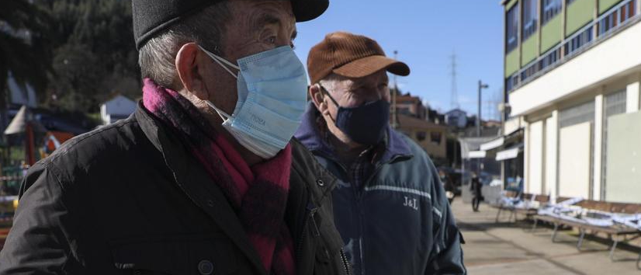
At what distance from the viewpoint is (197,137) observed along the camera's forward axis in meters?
1.10

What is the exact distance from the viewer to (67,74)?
197ft

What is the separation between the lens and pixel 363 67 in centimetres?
237

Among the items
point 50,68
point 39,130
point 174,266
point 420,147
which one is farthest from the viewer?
point 39,130

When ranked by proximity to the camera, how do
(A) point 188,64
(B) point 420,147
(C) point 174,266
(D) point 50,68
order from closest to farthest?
(C) point 174,266, (A) point 188,64, (B) point 420,147, (D) point 50,68

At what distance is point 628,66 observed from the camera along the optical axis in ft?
35.6

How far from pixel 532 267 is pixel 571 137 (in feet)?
30.3

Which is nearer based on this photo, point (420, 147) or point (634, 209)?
point (420, 147)

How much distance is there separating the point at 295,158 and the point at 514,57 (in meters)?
24.9

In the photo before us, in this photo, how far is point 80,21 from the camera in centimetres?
6875

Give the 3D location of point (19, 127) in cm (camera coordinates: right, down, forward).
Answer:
(-957, -33, 1648)

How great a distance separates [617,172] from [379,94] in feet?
39.2

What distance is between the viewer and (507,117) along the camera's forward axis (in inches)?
1037

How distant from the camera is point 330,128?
2.48 metres

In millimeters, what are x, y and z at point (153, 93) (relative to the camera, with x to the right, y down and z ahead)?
(-368, -97, 1132)

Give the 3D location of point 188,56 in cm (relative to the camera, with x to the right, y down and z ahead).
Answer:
(-29, -18, 112)

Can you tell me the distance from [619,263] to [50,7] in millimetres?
75868

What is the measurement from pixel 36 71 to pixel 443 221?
1502 cm

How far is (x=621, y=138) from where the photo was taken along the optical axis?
1197cm

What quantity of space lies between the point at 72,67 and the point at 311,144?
213 feet

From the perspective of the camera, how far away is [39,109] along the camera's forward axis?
45.6 metres

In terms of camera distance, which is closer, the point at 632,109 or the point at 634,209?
the point at 634,209
